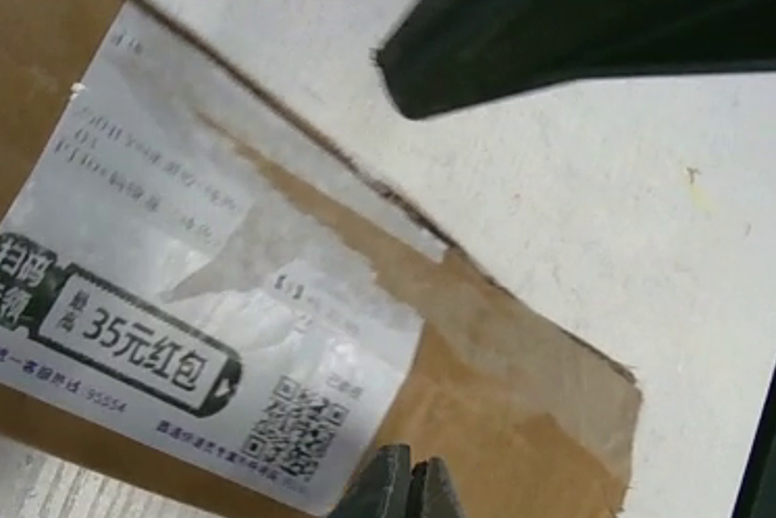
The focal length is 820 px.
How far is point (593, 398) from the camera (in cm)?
21.2
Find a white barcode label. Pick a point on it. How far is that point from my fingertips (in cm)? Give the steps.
Where the fingertips would meet: pixel (411, 474), depth ≈ 14.9 cm
White barcode label: pixel (265, 381), depth ≈ 15.5 cm
Ahead = object depth − fingertip depth = 15.5 − 14.9 = 0.6 cm
Right of the fingertips ≈ -2.8 cm
Down from the fingertips ≈ -1.7 cm
Distance = √(ahead² + right² + down²) = √(0.6² + (-2.8)² + (-1.7)²) = 3.3 cm
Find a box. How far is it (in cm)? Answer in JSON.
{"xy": [65, 236], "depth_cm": 13.1}
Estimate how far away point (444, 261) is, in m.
0.18
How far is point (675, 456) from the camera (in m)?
0.36
